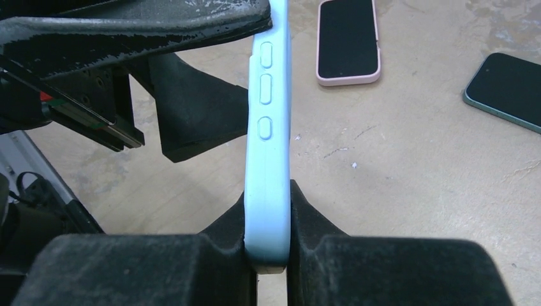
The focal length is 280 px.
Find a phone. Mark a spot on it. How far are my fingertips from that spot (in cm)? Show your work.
Where the fingertips would meet: at (272, 185), depth: about 15.0 cm
Phone: at (348, 60), depth: about 33.4 cm
Ahead = object depth - fingertip depth = 33.4 - 15.0 = 18.4 cm
Right of the fingertips: about 9.0 cm
Down from the fingertips: about -13.3 cm
Straight-line distance = sqrt(ahead^2 + right^2 + down^2) = sqrt(18.4^2 + 9.0^2 + (-13.3)^2) = 24.4 cm
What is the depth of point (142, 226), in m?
0.319
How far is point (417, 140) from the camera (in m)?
0.285
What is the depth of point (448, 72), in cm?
31.0
